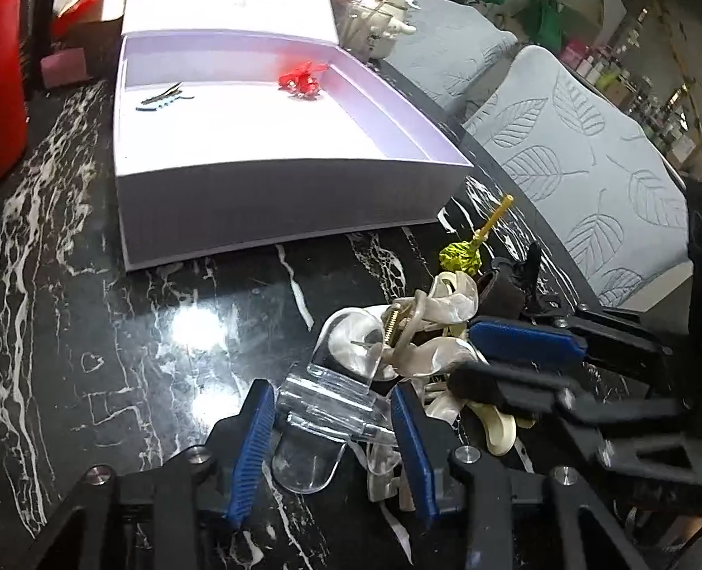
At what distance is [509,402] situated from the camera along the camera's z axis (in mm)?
108

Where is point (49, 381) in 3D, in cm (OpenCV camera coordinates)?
(-12.7, 4.0, 9.9)

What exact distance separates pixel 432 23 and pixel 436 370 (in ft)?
3.010

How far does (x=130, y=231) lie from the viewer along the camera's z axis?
5.01 inches

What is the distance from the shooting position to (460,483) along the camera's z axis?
0.220ft

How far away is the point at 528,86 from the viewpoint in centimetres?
46.0

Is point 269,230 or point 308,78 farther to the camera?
point 308,78

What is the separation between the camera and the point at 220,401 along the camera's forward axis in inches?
5.10

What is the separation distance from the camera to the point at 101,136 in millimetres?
188

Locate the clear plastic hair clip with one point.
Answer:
(325, 408)

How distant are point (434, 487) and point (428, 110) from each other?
0.491 meters

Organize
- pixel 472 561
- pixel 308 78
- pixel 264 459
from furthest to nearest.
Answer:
pixel 308 78 → pixel 264 459 → pixel 472 561

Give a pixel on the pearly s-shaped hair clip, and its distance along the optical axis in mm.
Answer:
[436, 357], 133 mm

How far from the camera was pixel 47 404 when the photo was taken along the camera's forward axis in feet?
0.306

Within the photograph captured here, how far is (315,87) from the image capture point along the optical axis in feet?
1.004

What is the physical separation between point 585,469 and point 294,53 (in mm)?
386

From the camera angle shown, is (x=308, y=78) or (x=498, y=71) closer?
(x=308, y=78)

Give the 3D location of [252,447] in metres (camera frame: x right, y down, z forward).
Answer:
(-0.026, 0.043, 0.080)

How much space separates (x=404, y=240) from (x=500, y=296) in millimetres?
83
